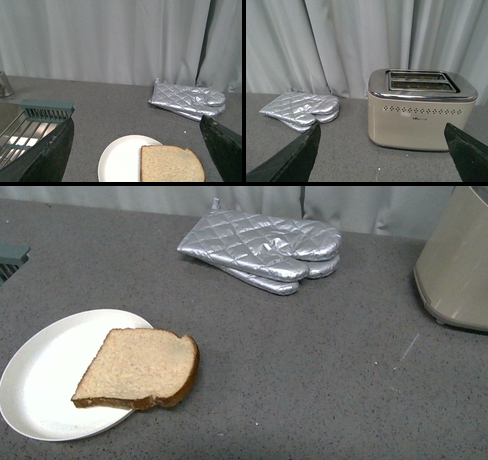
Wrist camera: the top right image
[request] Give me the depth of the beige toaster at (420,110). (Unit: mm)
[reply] Around 329 mm.
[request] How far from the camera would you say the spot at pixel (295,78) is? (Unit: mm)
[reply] 643 mm from the camera.
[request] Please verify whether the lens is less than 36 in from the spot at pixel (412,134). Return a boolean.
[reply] True
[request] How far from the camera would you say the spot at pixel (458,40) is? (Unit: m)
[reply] Somewhere near 0.49 m.
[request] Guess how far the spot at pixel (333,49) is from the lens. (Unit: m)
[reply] It's about 0.54 m away.
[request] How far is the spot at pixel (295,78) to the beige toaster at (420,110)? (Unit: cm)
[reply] They're about 53 cm apart.
